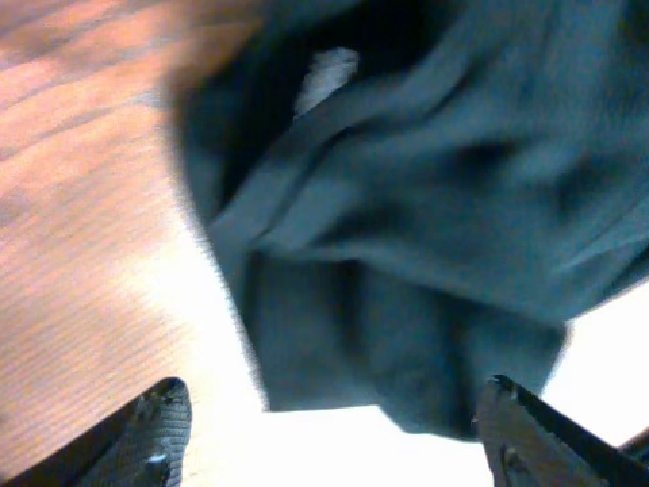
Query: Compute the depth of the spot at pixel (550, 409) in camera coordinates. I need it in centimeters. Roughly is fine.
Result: 7 centimeters.
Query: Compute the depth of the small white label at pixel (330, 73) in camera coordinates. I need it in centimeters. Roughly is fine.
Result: 18 centimeters.
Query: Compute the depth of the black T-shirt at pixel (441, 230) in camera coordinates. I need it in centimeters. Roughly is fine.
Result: 22 centimeters.
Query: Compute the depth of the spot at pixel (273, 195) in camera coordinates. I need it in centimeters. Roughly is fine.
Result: 19 centimeters.
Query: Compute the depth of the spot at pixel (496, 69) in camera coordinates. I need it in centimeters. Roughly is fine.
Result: 19 centimeters.
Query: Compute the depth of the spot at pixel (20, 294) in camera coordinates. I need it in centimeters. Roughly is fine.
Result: 19 centimeters.
